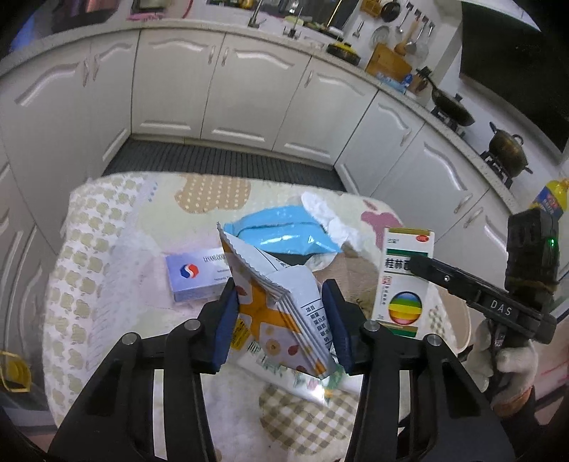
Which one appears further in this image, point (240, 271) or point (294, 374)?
point (294, 374)

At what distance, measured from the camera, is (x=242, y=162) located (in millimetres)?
1224

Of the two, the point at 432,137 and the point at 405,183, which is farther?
the point at 405,183

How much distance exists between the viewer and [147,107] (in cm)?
90.6

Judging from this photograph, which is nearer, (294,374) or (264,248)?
(294,374)

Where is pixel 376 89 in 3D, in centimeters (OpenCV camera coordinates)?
(56.9, -86.4, 101.7)

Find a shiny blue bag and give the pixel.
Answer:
(284,234)

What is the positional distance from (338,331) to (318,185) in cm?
130.7

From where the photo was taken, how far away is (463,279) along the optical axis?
123 millimetres

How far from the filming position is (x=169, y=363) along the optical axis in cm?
5.5

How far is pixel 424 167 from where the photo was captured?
30.76 inches

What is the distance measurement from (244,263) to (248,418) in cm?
15.4

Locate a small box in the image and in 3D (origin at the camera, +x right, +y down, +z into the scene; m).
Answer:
[199,275], at (-0.076, 0.039, 0.191)

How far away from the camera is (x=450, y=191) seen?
66.1 cm

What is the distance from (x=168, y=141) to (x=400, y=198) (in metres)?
1.318

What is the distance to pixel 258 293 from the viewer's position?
10.1 cm

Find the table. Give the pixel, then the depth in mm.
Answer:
[107, 248], 187 mm

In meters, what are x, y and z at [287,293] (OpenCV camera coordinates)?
(0.003, 0.027, 0.095)

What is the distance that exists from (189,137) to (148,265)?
1186 mm

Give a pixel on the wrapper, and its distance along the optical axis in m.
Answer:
(281,302), 0.095 m

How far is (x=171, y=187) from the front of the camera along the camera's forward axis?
0.892 ft
